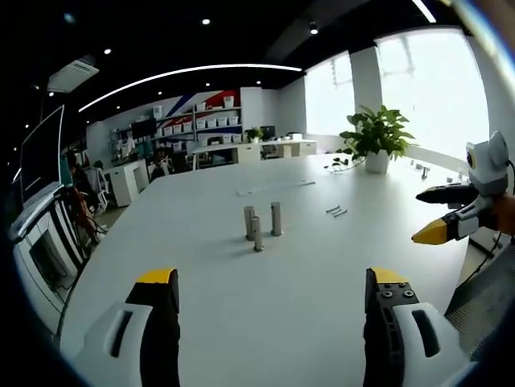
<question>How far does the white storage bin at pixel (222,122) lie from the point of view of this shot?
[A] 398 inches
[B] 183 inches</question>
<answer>B</answer>
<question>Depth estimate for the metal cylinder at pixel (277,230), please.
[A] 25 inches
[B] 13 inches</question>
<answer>B</answer>
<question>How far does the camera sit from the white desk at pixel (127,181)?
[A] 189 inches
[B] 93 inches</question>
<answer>B</answer>
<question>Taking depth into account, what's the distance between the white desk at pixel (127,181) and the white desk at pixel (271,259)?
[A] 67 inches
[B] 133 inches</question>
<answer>B</answer>
